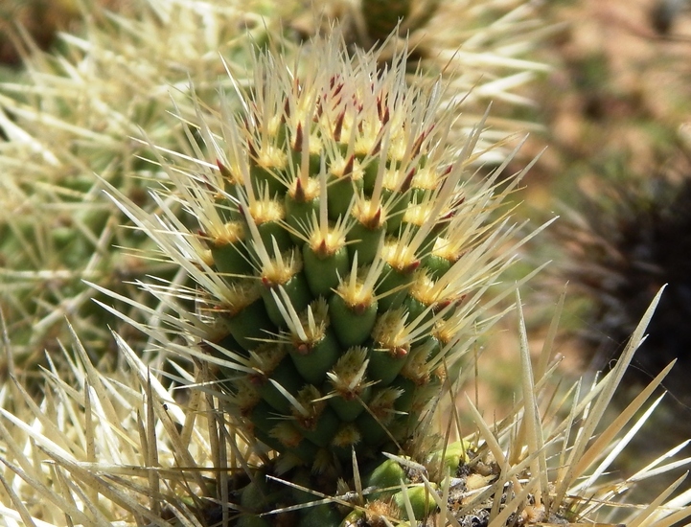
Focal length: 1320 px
(1) I'd like to know the distance between the cactus crown @ [329, 253] and the point at [382, 320]. Use inches. Number only.
Solution: 0.6
(2) What is the direct line distance between the point at [289, 72] and the point at [424, 381], in inches? Number only.
Solution: 2.4
(3) What depth would a depth sensor at the camera report for the point at [382, 320], in inches? Number only.
Solution: 8.9
(4) How far does the camera sit from the cactus crown @ [329, 253], in inches? Number only.
Solution: 8.7
(5) At what distance from the camera does the point at [424, 381] appear, in inches? Number only.
Solution: 9.2
(6) What is the depth value of the point at [292, 126], in inches? Number only.
Solution: 9.0
